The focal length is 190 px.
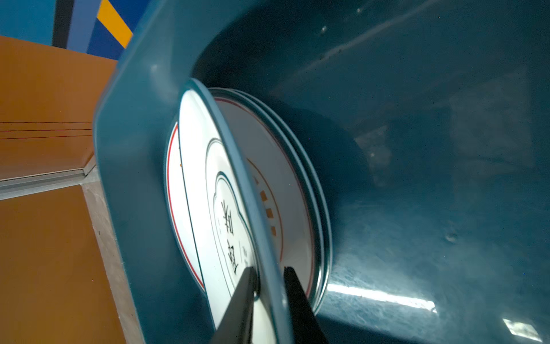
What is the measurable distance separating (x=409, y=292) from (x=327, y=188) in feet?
0.212

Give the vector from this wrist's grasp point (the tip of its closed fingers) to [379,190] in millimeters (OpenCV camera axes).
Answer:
(59, -39, 8)

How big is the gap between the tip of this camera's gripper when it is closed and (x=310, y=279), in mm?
26

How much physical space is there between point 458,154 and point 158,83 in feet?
0.550

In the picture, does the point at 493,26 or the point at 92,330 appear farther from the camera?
the point at 92,330

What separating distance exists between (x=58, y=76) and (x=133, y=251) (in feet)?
0.729

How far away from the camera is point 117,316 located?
0.618m

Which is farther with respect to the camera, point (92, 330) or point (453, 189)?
point (92, 330)

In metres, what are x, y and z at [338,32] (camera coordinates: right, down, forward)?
(0.034, -0.062, 0.095)

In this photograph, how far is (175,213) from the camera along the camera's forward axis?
0.206 meters

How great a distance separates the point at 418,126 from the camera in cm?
8.8

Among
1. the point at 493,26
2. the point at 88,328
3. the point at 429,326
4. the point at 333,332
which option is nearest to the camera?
the point at 493,26

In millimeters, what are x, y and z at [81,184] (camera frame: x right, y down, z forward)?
(-593, 54, 611)

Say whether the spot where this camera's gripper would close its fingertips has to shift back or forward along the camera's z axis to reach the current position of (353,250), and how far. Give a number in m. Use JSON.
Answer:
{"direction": "forward", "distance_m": 0.022}

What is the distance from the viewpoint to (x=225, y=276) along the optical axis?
0.480 feet

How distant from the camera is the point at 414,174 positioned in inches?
3.61

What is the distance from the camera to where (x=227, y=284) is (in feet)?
0.475

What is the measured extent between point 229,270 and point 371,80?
0.141 meters

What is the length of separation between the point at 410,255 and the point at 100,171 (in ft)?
0.795

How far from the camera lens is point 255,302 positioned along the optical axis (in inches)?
3.11

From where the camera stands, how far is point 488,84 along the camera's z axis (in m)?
0.073

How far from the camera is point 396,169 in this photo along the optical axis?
0.096 meters

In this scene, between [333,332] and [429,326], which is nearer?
[429,326]

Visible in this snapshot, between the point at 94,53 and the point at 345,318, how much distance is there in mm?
336

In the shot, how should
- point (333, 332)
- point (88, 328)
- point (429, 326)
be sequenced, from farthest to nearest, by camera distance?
point (88, 328)
point (333, 332)
point (429, 326)

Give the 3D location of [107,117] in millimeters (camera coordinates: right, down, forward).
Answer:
(-127, -36, 152)

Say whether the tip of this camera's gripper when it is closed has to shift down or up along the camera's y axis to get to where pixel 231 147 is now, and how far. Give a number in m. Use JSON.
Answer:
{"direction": "up", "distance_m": 0.057}
